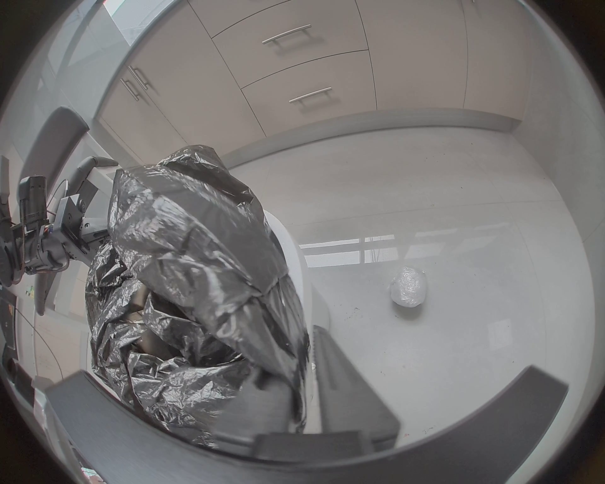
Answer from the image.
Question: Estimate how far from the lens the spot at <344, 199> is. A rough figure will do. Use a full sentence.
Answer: The distance between the camera and the spot at <344, 199> comes out to 0.46 m.

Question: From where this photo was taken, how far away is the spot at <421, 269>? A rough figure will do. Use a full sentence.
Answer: The spot at <421, 269> lies at roughly 0.30 m from the camera.

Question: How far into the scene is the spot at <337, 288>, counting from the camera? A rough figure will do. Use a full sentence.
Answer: From where the picture was taken, the spot at <337, 288> is about 0.34 m away.

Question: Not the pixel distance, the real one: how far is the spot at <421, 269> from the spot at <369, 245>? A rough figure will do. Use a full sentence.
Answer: Between the spot at <421, 269> and the spot at <369, 245>, the distance is 0.13 m.

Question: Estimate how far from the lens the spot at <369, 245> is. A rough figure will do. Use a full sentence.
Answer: Looking through the camera, the spot at <369, 245> is about 0.37 m away.

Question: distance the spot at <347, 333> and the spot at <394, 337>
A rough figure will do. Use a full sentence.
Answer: The distance of the spot at <347, 333> from the spot at <394, 337> is about 0.09 m.

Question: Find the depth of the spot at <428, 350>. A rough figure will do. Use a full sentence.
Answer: The estimated depth of the spot at <428, 350> from the camera is 0.22 m.

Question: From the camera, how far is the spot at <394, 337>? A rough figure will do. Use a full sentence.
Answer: Measured from the camera, the spot at <394, 337> is 0.26 m away.

